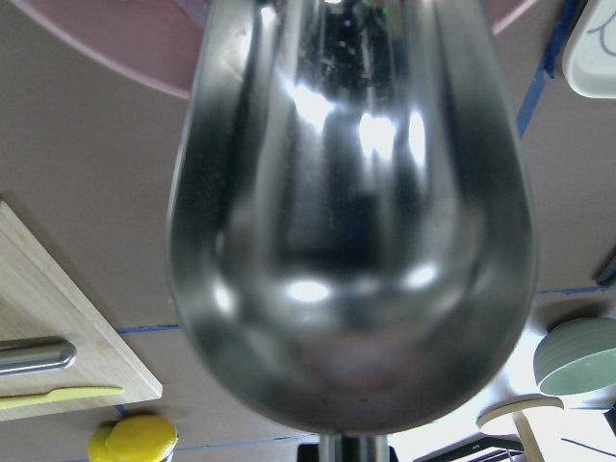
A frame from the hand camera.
the surface at 130,149 vs the surface at 387,195 farther: The surface at 130,149
point-to-point distance the surface at 214,369–the surface at 267,261: 3.2 cm
range to the surface at 562,195: 36.2 cm
